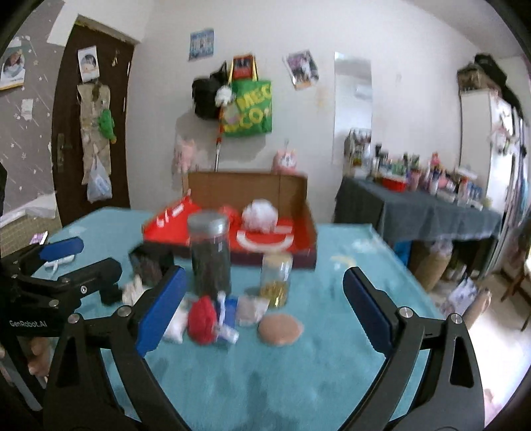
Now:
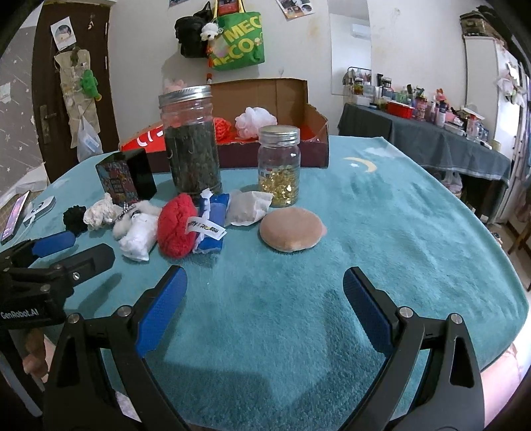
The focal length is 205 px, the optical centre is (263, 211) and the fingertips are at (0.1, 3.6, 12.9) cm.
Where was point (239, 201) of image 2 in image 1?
[245, 306]
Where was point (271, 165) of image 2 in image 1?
[270, 278]
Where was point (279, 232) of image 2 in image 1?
[271, 333]
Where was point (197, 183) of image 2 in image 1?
[214, 283]
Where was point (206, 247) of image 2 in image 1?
[222, 339]
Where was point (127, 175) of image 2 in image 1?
[158, 271]
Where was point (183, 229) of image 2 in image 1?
[210, 331]
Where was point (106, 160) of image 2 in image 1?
[138, 251]
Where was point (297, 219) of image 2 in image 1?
[284, 324]
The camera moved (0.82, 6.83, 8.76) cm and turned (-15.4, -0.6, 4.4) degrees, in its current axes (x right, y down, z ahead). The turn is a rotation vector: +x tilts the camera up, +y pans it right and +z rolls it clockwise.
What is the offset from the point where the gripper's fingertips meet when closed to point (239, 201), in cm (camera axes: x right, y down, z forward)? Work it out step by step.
Same point in image 1: (245, 306)
Lens distortion: too large to triangulate
Depth by eye ≈ 19.9 cm
Right of the camera = (x − centre x) × depth ÷ focal length = (239 − 263) × 19.9 ÷ 205 = -2.3 cm
Down from the camera = (y − centre y) × depth ÷ focal length = (201 − 211) × 19.9 ÷ 205 = -1.0 cm
From the fingertips = (right, down, depth) − fingertips = (-2.3, -1.0, 19.9) − (0.1, 3.6, 12.9) = (-2.4, -4.6, 7.0) cm
Between the fingers? no
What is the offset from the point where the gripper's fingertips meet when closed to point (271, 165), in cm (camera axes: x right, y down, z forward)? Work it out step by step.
Same point in image 1: (270, 278)
Lens distortion: too large to triangulate
Depth by eye ≈ 19.6 cm
Right of the camera = (x − centre x) × depth ÷ focal length = (271 − 263) × 19.6 ÷ 205 = 0.8 cm
Down from the camera = (y − centre y) × depth ÷ focal length = (165 − 211) × 19.6 ÷ 205 = -4.4 cm
From the fingertips = (right, down, depth) − fingertips = (0.8, -4.4, 19.6) − (0.1, 3.6, 12.9) = (0.7, -8.0, 6.7) cm
Between the fingers? no
